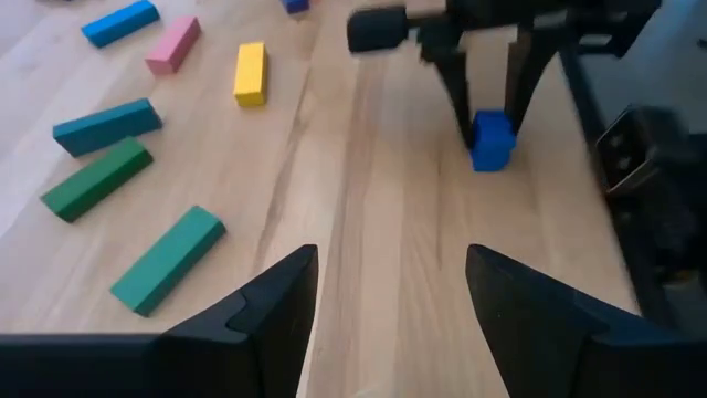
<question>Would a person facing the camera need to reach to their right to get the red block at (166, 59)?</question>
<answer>yes</answer>
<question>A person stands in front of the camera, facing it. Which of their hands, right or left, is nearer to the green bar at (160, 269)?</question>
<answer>right</answer>
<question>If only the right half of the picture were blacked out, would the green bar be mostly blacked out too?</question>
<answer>no</answer>
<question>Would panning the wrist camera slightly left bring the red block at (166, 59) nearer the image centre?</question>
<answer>yes</answer>
